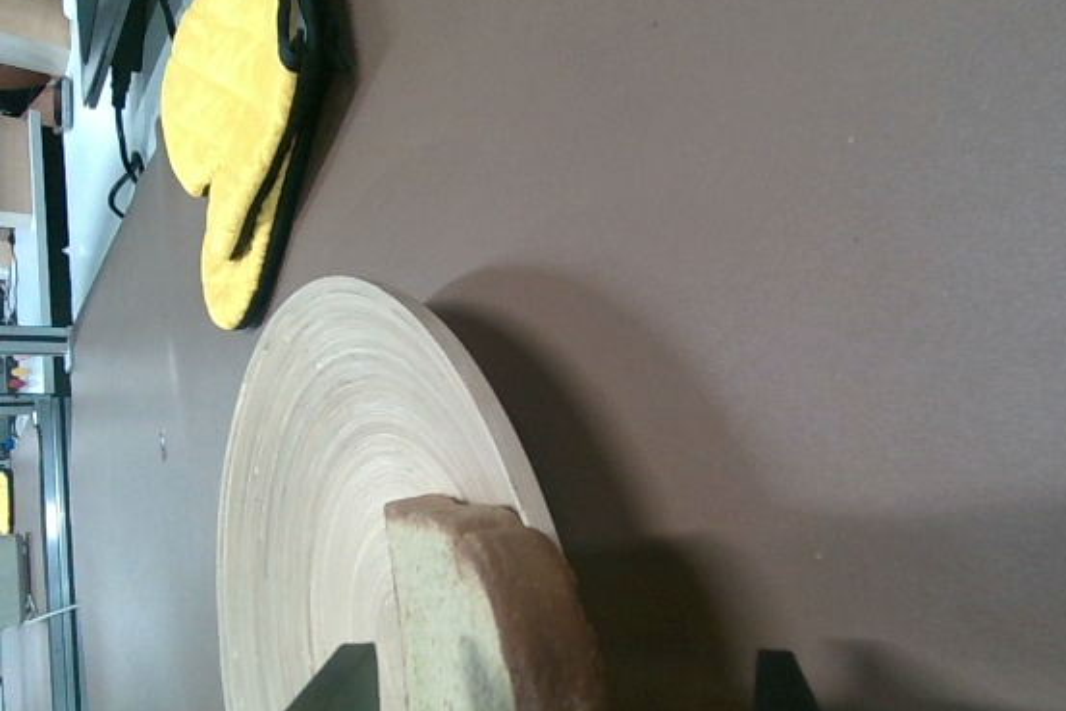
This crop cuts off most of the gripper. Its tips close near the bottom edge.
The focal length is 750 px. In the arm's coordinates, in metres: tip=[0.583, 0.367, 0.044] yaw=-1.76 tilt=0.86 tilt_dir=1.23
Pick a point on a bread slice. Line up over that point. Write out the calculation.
Bread slice: at (492, 683)
Where the gripper would land: (572, 679)
Offset right in the picture: about -0.002 m
Offset up in the picture: about 0.004 m
Picture right, in the arm's axes = (cos(yaw), sin(yaw)) = (cos(-1.76), sin(-1.76)) = (-0.188, -0.982)
Picture up, in the arm's axes = (-sin(yaw), cos(yaw)) = (0.982, -0.188)
Move = offset right * picture right + offset up * picture up = -0.002 * (-0.188, -0.982) + 0.004 * (0.982, -0.188) = (0.004, 0.001) m
New position = tip + move = (0.583, 0.367) + (0.004, 0.001) = (0.587, 0.368) m
Distance to move = sqrt(0.004^2 + 0.001^2) = 0.004 m
Lined up to begin with (within 0.02 m)? 0.004 < 0.02, so yes
